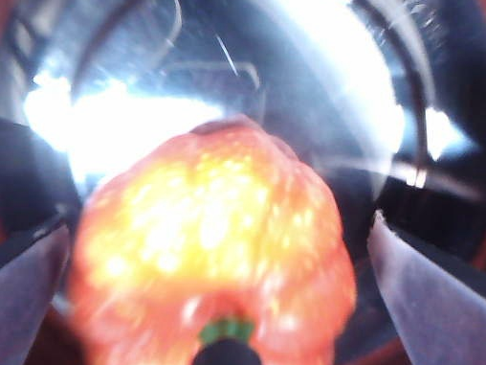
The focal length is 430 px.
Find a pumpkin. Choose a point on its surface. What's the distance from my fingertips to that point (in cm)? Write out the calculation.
Where the fingertips would meet: at (219, 227), depth ≈ 13.4 cm
Pumpkin: at (212, 242), depth ≈ 9.7 cm
Ahead = object depth - fingertip depth = 9.7 - 13.4 = -3.7 cm
Right of the fingertips ≈ -0.2 cm
Down from the fingertips ≈ -0.4 cm
Straight-line distance = √(ahead² + right² + down²) = √((-3.7)² + (-0.2)² + (-0.4)²) = 3.7 cm
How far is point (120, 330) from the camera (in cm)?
9.9
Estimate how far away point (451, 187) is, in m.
0.166
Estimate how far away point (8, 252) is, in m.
0.090
